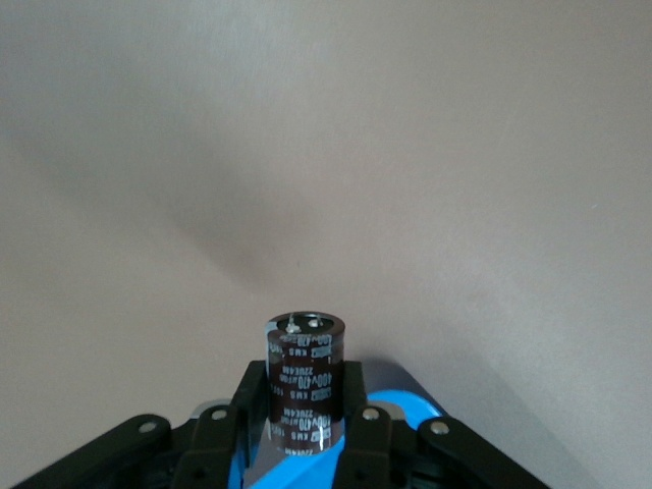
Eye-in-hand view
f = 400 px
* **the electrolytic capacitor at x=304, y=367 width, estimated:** 3cm
